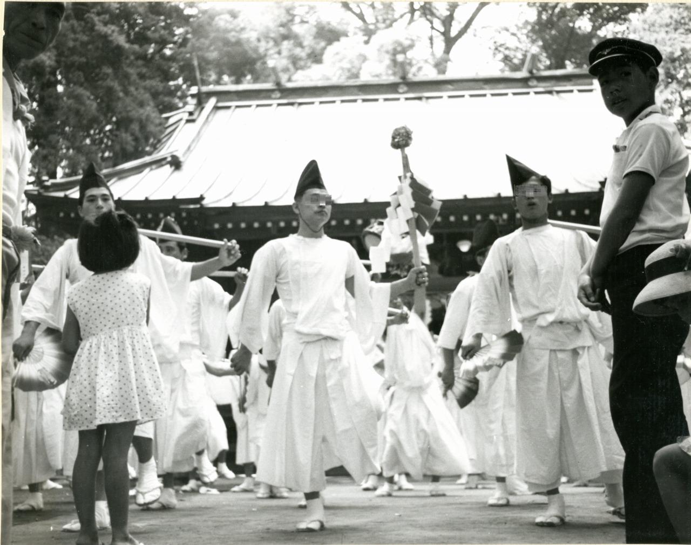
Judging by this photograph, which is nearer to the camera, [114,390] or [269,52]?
[114,390]

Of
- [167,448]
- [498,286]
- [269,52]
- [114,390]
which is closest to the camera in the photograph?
[114,390]

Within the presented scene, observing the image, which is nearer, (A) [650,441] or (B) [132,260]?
(A) [650,441]

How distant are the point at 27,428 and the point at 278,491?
1.89 metres

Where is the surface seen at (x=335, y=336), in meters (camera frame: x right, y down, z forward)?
(-0.05, 0.35, 5.10)

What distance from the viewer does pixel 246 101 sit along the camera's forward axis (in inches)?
405

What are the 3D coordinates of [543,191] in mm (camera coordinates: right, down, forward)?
(1108, -454, 5254)

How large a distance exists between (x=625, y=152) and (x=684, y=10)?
1351 millimetres

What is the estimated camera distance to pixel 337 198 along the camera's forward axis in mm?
8656

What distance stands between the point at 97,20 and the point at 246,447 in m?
3.73

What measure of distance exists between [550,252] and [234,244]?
6.23 ft

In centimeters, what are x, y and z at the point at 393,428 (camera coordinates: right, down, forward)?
(37, 120, 718)

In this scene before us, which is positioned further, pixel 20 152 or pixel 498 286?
pixel 498 286

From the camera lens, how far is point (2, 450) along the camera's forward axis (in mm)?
3340

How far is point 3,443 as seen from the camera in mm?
3389

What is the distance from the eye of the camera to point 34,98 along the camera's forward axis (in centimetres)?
636

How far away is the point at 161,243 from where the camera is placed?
705cm

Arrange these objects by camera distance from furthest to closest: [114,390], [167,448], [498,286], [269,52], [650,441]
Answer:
[269,52] → [167,448] → [498,286] → [114,390] → [650,441]

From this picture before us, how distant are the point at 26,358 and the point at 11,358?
1.26 meters

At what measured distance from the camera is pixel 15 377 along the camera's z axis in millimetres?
4672

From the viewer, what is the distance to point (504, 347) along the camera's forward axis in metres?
5.12

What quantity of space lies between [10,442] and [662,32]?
3767 mm

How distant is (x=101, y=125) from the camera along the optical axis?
7625mm
